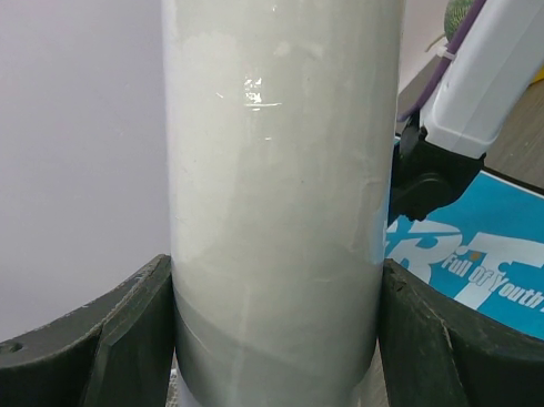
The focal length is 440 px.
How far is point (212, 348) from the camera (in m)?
0.112
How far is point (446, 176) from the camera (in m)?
0.357
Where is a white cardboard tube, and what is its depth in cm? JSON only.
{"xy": [282, 34], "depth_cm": 9.0}
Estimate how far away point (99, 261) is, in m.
0.700
